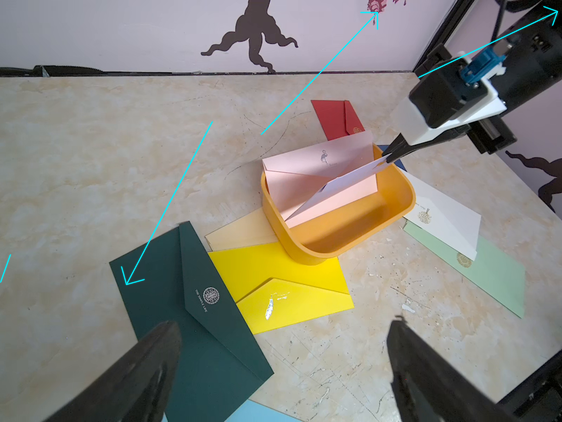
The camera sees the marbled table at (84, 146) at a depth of 38 cm.
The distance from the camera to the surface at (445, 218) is 45 cm.
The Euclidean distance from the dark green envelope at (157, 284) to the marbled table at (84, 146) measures 26 cm.
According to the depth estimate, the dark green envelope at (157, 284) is 30 cm from the camera.
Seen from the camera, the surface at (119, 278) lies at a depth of 30 cm.
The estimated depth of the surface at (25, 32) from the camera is 41 cm.
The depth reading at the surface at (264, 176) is 34 cm.
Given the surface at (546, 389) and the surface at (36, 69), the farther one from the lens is the surface at (36, 69).
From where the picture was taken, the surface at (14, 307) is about 26 cm away.
